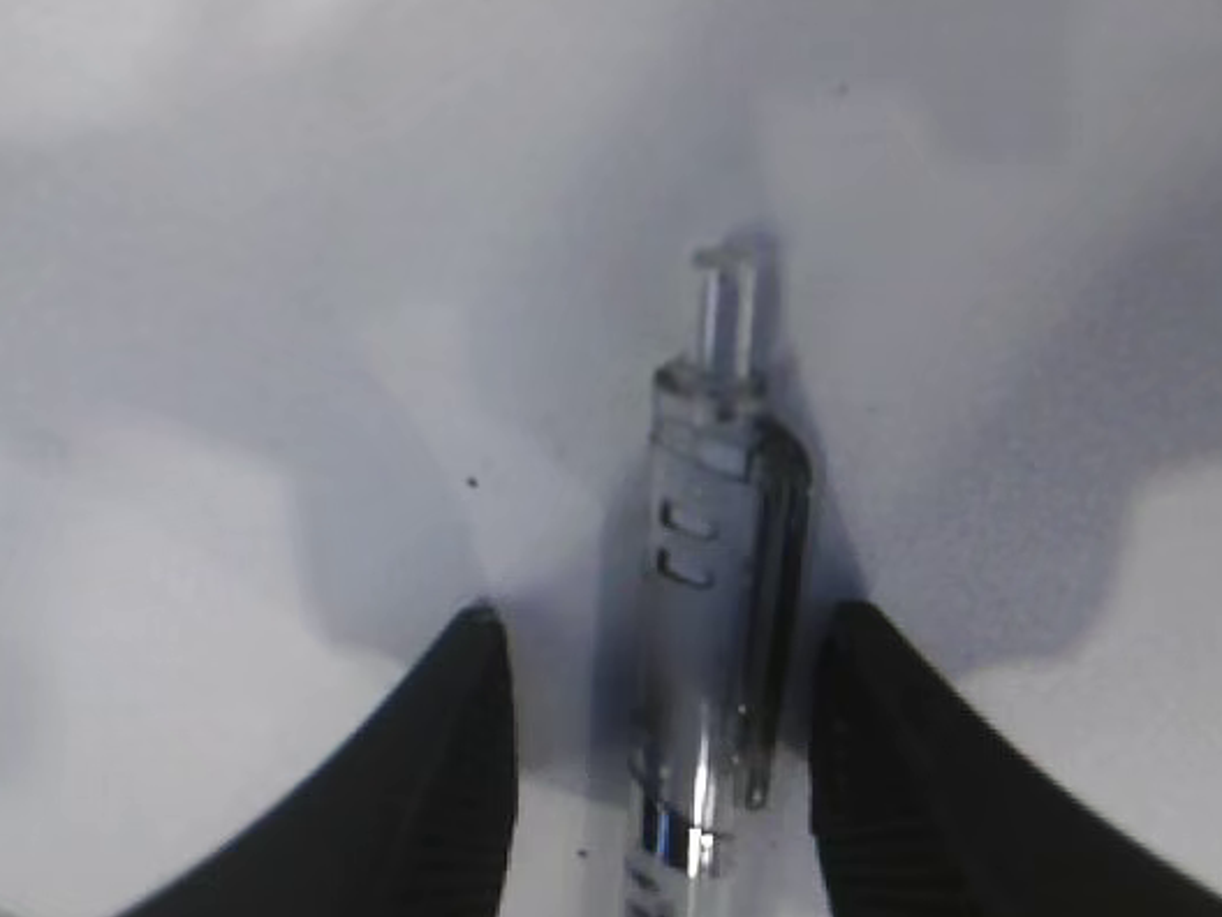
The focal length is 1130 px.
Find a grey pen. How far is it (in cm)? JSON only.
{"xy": [727, 473], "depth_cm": 10.5}
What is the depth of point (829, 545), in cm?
11.4
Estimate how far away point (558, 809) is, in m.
0.125
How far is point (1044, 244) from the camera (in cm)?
10.4
